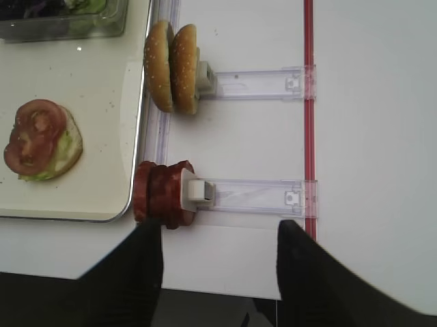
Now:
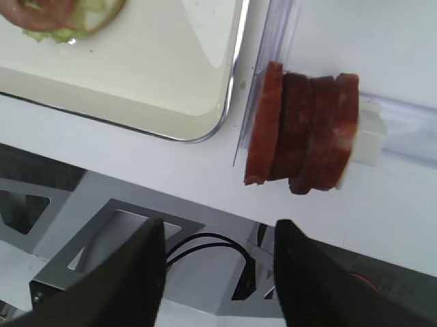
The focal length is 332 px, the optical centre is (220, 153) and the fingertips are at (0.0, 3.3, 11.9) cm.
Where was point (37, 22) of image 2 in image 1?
[28, 170]
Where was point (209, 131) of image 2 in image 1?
[122, 210]
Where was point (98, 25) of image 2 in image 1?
[62, 168]
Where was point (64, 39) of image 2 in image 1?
[42, 178]
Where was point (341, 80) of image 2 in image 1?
[178, 164]
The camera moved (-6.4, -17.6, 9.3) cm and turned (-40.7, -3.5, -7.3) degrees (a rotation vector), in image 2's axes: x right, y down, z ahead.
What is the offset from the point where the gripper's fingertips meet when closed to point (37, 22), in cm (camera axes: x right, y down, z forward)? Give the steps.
Same point in image 1: (28, 170)
Lens distortion: small
With the camera's turn undone = (28, 170) rotated by (40.7, 3.5, 7.3) degrees = (21, -133)
Parallax in y = -133 − 22 = -155 px
Pixels from centre = -133 − 153 = -286 px
Depth = (focal length × move down − pixels from centre × move ahead) / parallax = (332 × (-17.6) − (-286) × 9.3) / (-155) = (-5843.2 − (-2659.8)) / (-155) = -3183.4 / (-155) = 20.5 cm
Right of the camera ≈ -11.1 cm
Down from the camera ≈ -8.0 cm
From the fingertips = (right, down, depth) − fingertips = (-11.1, -8.0, 20.5) − (0.0, 3.3, 11.9) = (-11.1, -11.3, 8.6) cm
Would closing now pinch that exact spot? no
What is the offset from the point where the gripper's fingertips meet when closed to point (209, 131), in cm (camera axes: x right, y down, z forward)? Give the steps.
Same point in image 1: (122, 210)
Lens distortion: small
With the camera's turn undone = (122, 210) rotated by (40.7, 3.5, 7.3) degrees = (140, -59)
Parallax in y = -59 − 131 = -190 px
Pixels from centre = -59 − 153 = -212 px
Depth = (focal length × move down − pixels from centre × move ahead) / parallax = (332 × (-17.6) − (-212) × 9.3) / (-190) = (-5843.2 − (-1971.6)) / (-190) = -3871.6 / (-190) = 20.4 cm
Right of the camera = (x − centre x) × depth / focal length = (209 − 220) × 20.4 / 332 = -0.7 cm
Down from the camera = (y − centre y) × depth / focal length = (131 − 153) × 20.4 / 332 = -1.4 cm
From the fingertips = (right, down, depth) − fingertips = (-0.7, -1.4, 20.4) − (0.0, 3.3, 11.9) = (-0.7, -4.7, 8.5) cm
Would closing now pinch that exact spot? no
